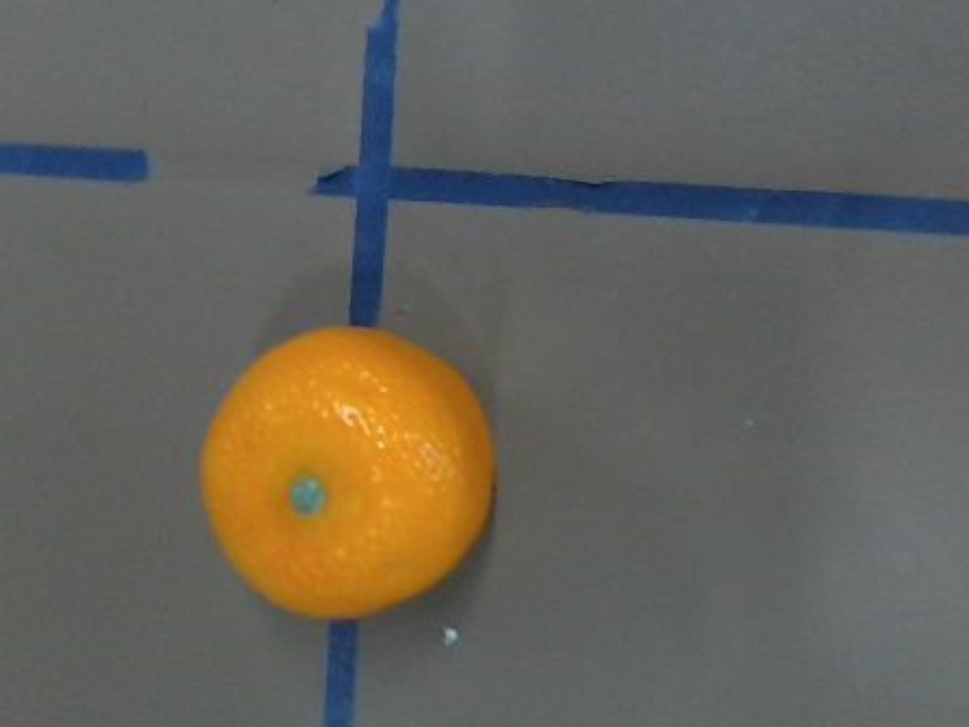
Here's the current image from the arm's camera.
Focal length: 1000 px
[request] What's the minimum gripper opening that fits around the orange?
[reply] About 7.4 cm across.
